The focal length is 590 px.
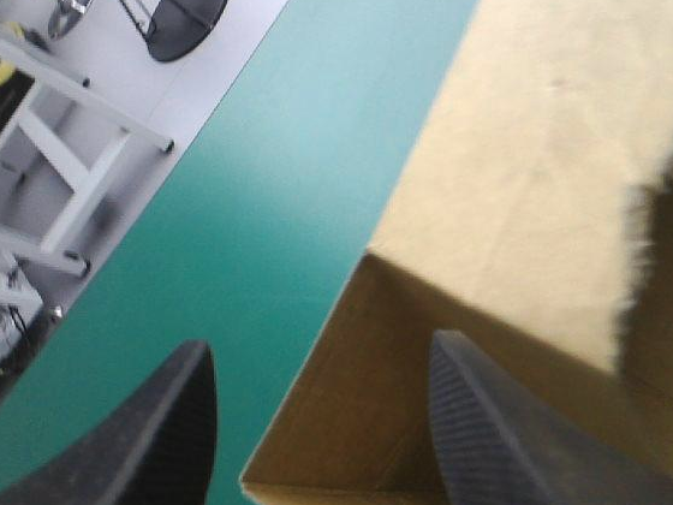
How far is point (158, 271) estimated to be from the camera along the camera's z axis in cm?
57.7

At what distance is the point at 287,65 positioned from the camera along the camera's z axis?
1.899 feet

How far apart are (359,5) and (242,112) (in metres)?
0.154

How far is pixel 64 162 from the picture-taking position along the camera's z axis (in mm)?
2270

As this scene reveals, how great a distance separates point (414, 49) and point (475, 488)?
447 mm

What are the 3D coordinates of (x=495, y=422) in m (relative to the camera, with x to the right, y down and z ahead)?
(0.022, 0.023, 0.085)

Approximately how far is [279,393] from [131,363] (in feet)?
0.588

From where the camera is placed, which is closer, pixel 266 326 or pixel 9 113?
pixel 266 326

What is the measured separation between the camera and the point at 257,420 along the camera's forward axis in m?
0.447

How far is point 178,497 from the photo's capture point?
0.095m

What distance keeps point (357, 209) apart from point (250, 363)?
0.483ft

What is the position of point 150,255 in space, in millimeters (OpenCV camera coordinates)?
(-187, 3, 594)

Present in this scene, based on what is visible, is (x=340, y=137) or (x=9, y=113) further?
(x=9, y=113)

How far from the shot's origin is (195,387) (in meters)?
0.104

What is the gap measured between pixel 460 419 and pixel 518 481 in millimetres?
25

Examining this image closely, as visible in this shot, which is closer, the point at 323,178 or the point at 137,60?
the point at 323,178

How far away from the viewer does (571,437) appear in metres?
0.081

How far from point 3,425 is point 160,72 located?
6.287 feet

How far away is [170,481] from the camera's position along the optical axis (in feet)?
0.298

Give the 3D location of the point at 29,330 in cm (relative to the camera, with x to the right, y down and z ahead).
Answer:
(-113.2, 28.5, 218.4)

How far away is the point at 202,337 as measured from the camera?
1.673ft
